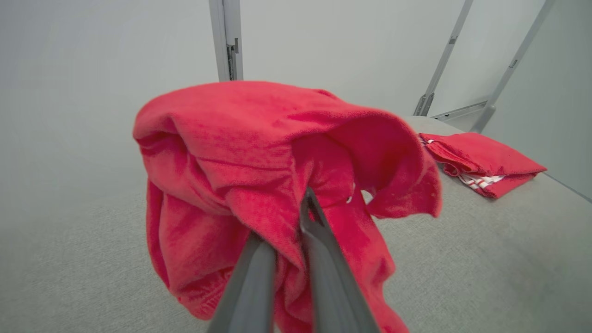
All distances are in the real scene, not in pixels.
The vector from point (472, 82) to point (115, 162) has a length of 70 inches.
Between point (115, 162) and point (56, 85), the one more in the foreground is point (56, 85).
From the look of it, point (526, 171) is 16 inches from the camera.
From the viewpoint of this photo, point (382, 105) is 40 inches away.
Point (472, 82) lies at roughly 51 inches from the camera.
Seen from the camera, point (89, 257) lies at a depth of 10 inches.
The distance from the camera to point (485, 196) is 15 inches.
